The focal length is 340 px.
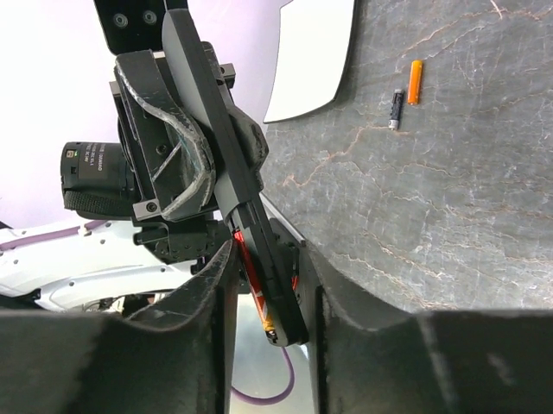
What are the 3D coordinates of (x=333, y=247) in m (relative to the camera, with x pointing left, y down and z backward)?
(-0.074, 0.051, -0.432)

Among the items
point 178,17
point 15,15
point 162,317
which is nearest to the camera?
point 162,317

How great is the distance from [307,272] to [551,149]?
22.5 cm

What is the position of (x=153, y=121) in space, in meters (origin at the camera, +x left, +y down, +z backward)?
(0.070, -0.050, -0.194)

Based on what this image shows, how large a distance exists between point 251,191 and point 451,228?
0.230 metres

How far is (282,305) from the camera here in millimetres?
121

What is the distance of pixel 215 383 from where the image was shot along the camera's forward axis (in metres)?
0.072

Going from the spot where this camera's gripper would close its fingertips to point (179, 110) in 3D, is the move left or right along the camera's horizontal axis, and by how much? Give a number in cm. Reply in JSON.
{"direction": "left", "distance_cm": 4.2}

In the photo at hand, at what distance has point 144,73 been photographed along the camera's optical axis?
0.614 feet

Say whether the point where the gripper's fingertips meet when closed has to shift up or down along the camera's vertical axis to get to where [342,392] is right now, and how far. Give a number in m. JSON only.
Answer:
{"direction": "down", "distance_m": 0.018}

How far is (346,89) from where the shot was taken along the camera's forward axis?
444mm

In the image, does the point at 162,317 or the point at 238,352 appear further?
the point at 238,352

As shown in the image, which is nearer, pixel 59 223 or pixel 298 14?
pixel 59 223

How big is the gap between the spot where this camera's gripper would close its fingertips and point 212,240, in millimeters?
194

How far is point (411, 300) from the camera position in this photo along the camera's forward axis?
31.7 cm

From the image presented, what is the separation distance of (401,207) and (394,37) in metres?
0.194

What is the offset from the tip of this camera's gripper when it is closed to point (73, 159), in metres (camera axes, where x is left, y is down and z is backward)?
(0.149, -0.054, -0.102)

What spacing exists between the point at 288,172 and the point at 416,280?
0.968 ft

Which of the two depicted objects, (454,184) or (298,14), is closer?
(454,184)

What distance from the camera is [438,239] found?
30.0 cm

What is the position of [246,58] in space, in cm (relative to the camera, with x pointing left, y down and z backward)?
(5.4, -28.6, -64.4)

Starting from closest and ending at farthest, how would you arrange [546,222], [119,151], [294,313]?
[294,313], [546,222], [119,151]

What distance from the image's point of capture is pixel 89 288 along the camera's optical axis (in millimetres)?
401

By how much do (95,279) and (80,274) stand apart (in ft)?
0.092

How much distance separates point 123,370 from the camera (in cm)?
3.7

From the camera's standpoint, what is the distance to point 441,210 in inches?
11.81

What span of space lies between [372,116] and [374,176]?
0.238 ft
